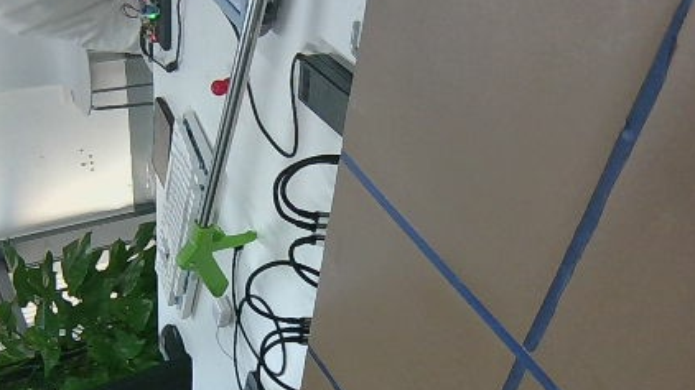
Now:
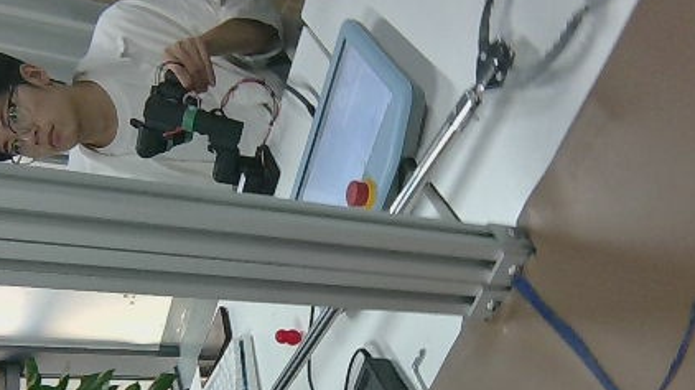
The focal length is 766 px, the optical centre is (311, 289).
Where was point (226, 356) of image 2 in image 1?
[175, 141]
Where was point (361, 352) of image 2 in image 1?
[297, 59]
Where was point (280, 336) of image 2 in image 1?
[217, 88]
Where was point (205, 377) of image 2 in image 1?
[164, 177]
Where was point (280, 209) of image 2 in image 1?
out of view
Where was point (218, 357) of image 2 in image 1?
[170, 150]
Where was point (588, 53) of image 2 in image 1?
out of view
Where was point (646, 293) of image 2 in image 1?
out of view
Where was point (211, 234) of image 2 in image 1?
out of view
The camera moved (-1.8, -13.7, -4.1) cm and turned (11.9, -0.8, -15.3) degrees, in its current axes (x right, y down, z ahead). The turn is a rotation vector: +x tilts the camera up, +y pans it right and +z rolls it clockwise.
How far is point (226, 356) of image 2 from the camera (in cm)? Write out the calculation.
Match in image 1: (175, 141)
Lens distortion: small
With the camera's turn undone = (175, 141) rotated by (-11.9, 0.8, 15.3) degrees = (211, 272)
Shift in y = 272 − 356 = -84 px
Pixels from centre = 272 − 289 = -17 px
Depth = (focal length × move down − pixels from centre × move ahead) / shift = (766 × (-13.7) − (-17) × (-4.1)) / (-84) = (-10494.2 − 69.7) / (-84) = -10563.9 / (-84) = 125.8 cm
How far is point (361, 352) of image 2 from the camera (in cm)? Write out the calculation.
Match in image 1: (297, 59)
Lens distortion: small
With the camera's turn undone = (297, 59) rotated by (-11.9, 0.8, 15.3) degrees = (346, 228)
Shift in y = 228 − 352 = -124 px
Pixels from centre = 228 − 289 = -61 px
Depth = (focal length × move down − pixels from centre × move ahead) / shift = (766 × (-13.7) − (-61) × (-4.1)) / (-124) = (-10494.2 − 250.1) / (-124) = -10744.3 / (-124) = 86.6 cm
